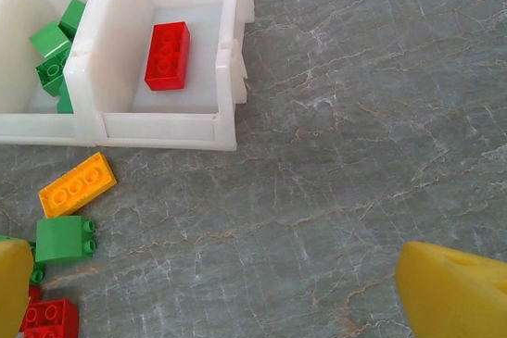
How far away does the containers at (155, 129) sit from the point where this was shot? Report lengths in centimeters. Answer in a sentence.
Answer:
The range from the camera to the containers at (155, 129) is 28.1 cm.
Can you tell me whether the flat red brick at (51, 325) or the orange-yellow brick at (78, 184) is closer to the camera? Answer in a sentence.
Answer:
Between the orange-yellow brick at (78, 184) and the flat red brick at (51, 325), the nearer to the camera turns out to be the flat red brick.
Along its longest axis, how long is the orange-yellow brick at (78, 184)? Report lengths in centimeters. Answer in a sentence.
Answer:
The length of the orange-yellow brick at (78, 184) is about 6.7 cm.
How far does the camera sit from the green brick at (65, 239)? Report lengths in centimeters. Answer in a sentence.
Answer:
From the lens, the green brick at (65, 239) is about 27.6 cm away.
